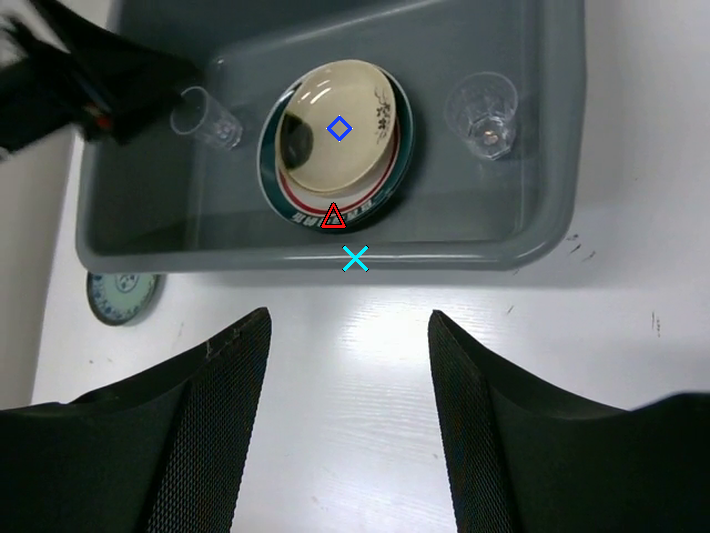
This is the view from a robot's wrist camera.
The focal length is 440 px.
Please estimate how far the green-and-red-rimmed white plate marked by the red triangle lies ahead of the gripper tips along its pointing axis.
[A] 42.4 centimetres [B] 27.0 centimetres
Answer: B
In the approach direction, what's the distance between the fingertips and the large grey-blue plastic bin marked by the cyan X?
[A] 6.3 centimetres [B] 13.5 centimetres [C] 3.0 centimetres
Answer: B
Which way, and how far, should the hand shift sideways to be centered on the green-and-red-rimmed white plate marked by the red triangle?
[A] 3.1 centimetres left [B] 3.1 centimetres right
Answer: A
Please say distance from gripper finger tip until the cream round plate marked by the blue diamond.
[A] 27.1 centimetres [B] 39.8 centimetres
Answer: B
